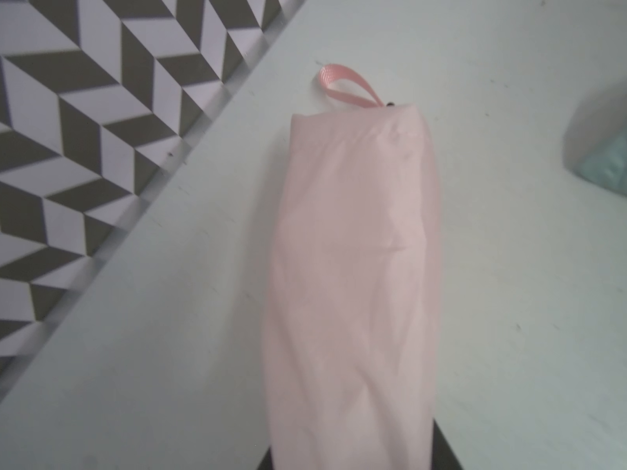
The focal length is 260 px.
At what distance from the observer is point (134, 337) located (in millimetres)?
157

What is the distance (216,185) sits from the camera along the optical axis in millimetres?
177

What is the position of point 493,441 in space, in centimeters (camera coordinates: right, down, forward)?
(6.8, 7.3, 8.9)

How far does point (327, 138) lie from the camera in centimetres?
9.7

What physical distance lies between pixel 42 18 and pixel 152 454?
0.210m

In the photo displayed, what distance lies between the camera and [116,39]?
17.3 centimetres

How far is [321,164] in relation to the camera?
9.1 cm

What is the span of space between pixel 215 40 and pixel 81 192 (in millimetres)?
136

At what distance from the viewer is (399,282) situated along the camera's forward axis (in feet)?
0.239

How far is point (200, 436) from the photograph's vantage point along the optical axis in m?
0.126

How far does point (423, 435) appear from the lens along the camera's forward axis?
0.204 ft

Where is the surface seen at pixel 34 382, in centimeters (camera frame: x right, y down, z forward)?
(-16.7, 8.4, 17.3)

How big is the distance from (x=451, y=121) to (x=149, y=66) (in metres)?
0.191

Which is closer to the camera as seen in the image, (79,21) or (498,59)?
(498,59)

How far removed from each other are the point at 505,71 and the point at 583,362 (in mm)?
133

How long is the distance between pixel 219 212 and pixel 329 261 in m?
0.109

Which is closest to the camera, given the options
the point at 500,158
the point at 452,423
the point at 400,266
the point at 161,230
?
the point at 400,266

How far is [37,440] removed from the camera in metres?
0.157

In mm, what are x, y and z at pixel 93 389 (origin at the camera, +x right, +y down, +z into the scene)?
(-121, 81, 156)

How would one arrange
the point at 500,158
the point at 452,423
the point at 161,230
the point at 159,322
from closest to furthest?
the point at 452,423 → the point at 500,158 → the point at 159,322 → the point at 161,230

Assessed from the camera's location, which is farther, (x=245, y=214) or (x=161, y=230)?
(x=161, y=230)

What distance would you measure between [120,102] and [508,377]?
0.840ft

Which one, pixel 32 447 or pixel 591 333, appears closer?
pixel 591 333
